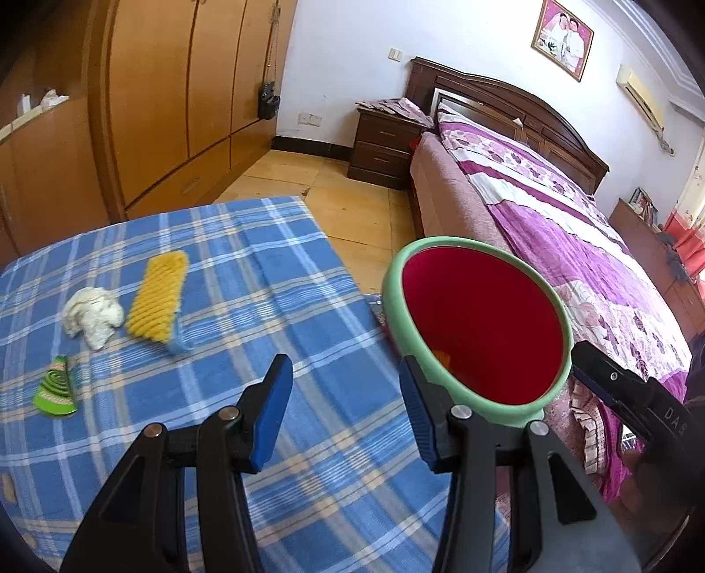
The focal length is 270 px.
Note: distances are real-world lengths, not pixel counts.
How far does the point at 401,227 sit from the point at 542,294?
1217mm

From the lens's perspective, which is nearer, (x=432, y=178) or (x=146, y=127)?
(x=146, y=127)

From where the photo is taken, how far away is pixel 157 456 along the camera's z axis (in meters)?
0.051

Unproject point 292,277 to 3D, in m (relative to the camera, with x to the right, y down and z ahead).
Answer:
(-0.058, -0.015, 0.272)

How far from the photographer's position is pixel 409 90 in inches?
59.57

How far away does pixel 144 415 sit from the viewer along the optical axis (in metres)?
0.144

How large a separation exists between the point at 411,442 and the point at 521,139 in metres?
2.264

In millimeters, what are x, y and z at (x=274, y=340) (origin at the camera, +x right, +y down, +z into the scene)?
(-63, 41, 220)

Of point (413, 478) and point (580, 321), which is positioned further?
point (580, 321)

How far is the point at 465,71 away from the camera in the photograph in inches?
52.29

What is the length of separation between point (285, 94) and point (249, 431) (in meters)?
2.216

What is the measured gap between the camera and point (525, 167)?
136.0 centimetres

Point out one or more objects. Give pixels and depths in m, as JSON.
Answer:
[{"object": "bin", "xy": [476, 331], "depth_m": 0.408}, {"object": "bench", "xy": [247, 282], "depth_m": 0.256}, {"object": "bed", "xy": [551, 212], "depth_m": 0.919}, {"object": "nightstand", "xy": [384, 146], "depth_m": 1.567}, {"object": "wooden wardrobe", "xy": [176, 102], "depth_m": 0.637}]

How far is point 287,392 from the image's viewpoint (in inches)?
4.07

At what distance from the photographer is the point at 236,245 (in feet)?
0.951

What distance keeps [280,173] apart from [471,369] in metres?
1.671

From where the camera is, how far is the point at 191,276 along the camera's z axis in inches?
9.65

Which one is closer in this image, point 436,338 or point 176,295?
point 176,295
